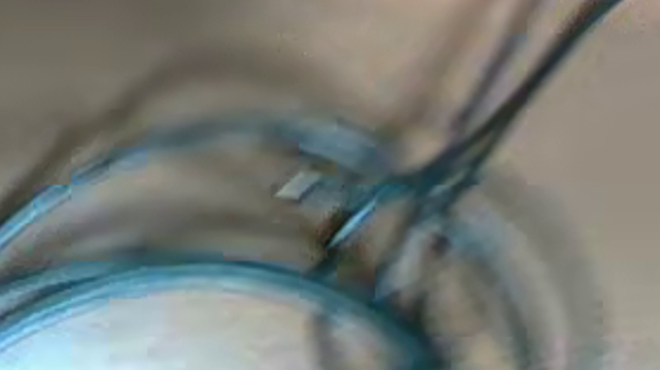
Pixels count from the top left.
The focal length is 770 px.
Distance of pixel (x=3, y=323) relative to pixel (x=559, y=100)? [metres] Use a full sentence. Pixel (x=3, y=323) lies at a distance from pixel (x=559, y=100) of about 0.19 metres.
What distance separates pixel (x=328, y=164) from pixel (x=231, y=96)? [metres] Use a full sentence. The real-world distance between pixel (x=328, y=164) and pixel (x=231, y=96) is approximately 0.04 metres.
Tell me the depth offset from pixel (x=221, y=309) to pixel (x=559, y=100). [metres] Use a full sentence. Measured from the camera, pixel (x=559, y=100) sits behind pixel (x=221, y=309) by 0.05 metres.
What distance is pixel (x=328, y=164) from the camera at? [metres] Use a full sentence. Along the camera's viewing axis, pixel (x=328, y=164) is 0.23 metres out.
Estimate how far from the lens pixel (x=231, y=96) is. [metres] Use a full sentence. Pixel (x=231, y=96) sits 0.22 metres from the camera.
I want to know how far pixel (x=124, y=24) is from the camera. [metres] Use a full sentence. The depth of pixel (x=124, y=24) is 0.21 metres.
